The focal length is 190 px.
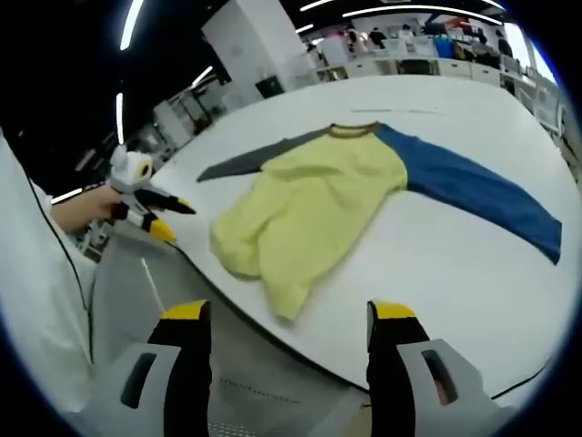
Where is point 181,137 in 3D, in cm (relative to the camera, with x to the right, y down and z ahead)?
(-347.7, -267.3, 524.1)

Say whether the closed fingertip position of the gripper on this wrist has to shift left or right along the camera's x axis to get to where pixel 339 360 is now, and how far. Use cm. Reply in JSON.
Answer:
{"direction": "right", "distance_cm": 3.7}

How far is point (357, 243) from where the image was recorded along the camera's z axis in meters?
0.218

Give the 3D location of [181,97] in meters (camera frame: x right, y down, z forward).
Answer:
(-3.440, -3.942, 4.649)

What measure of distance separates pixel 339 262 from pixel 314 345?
0.317 ft

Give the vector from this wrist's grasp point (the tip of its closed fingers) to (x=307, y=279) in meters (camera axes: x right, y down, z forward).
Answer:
(0.009, 0.005, 0.063)

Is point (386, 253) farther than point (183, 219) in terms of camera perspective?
No

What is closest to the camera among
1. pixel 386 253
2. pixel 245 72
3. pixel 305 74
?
pixel 386 253

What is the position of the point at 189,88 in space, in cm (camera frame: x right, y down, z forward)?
(-314.2, -419.3, 456.0)

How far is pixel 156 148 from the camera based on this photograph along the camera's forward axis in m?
4.733

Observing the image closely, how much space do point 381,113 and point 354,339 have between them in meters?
0.524

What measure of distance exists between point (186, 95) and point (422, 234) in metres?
6.970

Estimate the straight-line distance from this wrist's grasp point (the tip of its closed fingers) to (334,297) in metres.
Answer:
0.075

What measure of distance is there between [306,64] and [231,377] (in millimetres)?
3016

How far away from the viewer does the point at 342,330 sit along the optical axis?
6.29 inches

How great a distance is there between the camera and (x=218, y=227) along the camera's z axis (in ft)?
1.154

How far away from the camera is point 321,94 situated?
0.794 metres

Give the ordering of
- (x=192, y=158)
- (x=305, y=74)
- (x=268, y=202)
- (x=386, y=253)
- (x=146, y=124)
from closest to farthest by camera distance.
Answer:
(x=386, y=253) → (x=268, y=202) → (x=192, y=158) → (x=305, y=74) → (x=146, y=124)

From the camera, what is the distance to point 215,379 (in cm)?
16.3

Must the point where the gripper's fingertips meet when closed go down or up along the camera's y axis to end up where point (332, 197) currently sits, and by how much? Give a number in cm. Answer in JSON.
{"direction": "up", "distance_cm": 8.9}

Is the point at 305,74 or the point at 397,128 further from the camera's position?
the point at 305,74

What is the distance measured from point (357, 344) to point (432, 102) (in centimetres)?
63.7

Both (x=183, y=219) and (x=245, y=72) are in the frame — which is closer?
(x=183, y=219)

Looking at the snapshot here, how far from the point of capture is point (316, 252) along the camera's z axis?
218 mm

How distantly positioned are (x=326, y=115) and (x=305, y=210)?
42.3 cm

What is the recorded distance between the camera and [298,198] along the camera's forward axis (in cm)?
31.3

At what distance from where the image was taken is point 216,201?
1.455 feet
